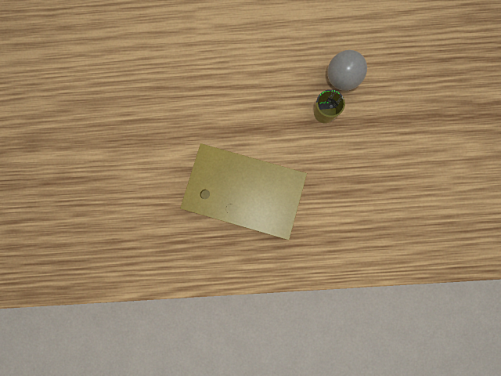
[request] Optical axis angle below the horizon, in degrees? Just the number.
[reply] 83
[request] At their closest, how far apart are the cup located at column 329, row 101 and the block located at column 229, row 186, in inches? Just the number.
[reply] 4
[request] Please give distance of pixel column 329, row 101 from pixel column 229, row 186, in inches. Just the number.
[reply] 9
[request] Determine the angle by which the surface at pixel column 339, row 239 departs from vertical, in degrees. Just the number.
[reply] 90
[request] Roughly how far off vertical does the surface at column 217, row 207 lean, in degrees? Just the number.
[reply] 90
